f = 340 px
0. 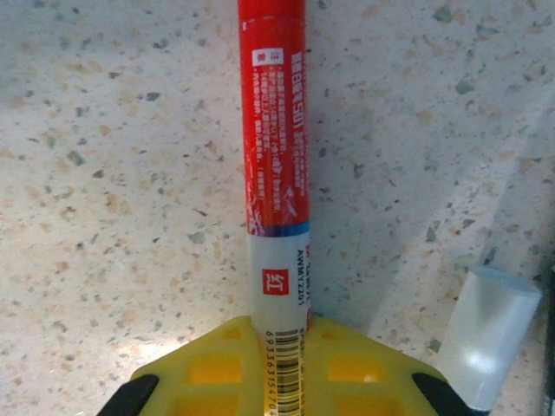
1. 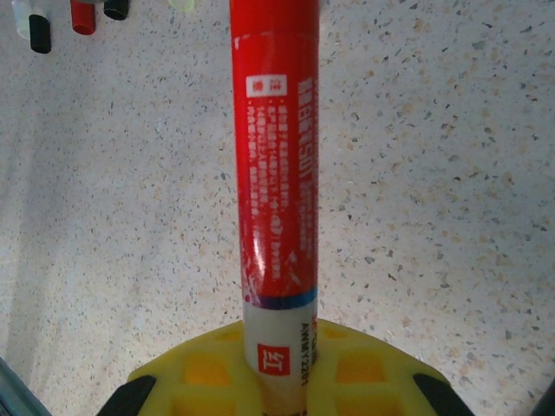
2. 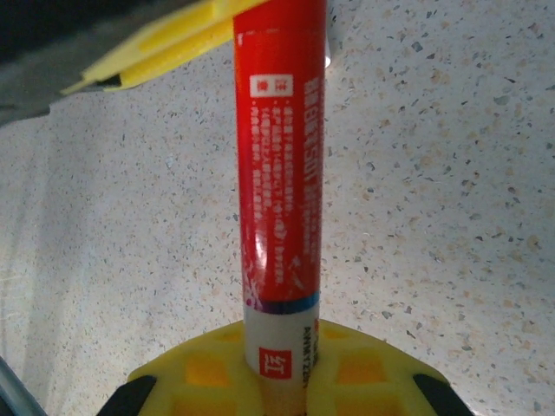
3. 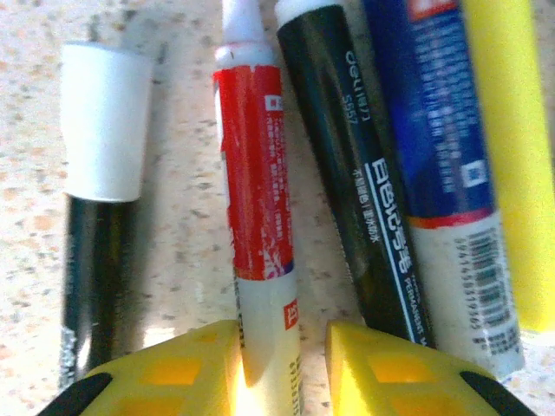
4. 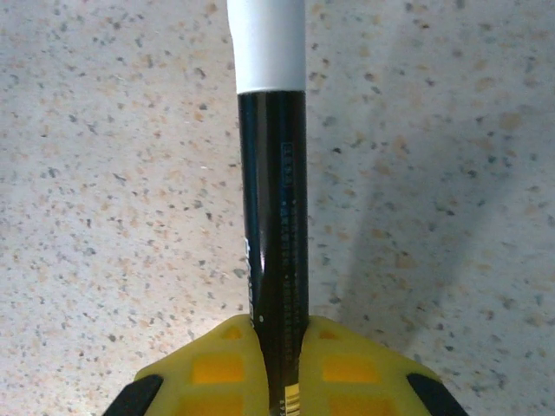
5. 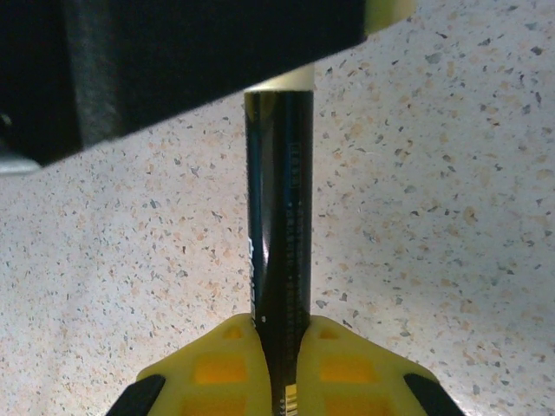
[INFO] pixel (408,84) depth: 11.4cm
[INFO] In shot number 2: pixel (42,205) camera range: 36.8cm
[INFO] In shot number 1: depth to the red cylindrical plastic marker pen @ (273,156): 5.5cm
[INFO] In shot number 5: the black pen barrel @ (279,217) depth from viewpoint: 7.4cm
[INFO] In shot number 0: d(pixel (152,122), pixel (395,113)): 6.2cm
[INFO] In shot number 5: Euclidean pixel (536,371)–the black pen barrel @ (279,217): 9.5cm
